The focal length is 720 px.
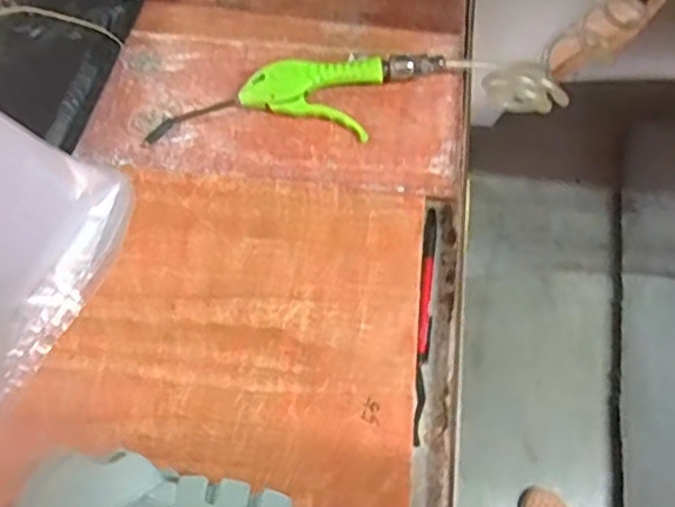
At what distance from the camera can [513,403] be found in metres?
1.248

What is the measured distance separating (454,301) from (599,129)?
85.6 centimetres

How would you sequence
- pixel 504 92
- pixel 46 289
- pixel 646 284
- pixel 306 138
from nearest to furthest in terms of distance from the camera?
1. pixel 46 289
2. pixel 306 138
3. pixel 504 92
4. pixel 646 284

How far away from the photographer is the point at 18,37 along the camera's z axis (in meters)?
0.634

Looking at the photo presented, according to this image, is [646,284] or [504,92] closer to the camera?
[504,92]

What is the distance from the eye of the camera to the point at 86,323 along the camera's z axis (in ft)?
1.922

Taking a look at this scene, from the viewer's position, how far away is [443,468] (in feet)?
1.862

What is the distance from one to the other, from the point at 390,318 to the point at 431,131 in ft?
0.586

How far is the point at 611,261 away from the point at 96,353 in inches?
39.71

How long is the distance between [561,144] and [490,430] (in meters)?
0.543

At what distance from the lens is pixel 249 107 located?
655mm

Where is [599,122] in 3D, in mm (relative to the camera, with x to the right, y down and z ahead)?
(484, -243, 1330)

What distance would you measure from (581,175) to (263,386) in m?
0.977

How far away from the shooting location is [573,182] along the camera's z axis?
4.487 feet

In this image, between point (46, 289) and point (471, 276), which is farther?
point (471, 276)

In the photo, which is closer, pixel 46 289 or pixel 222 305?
pixel 46 289

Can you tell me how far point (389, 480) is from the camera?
55.3 cm

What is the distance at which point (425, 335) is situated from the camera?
59.9 cm

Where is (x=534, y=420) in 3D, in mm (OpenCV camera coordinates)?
(339, 287, 1239)

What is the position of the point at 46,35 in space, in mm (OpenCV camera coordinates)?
(-256, -191, 634)

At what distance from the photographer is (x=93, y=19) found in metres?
0.648

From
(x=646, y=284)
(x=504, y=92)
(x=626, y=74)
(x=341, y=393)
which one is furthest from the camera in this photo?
(x=626, y=74)

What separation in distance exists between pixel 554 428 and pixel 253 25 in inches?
34.45
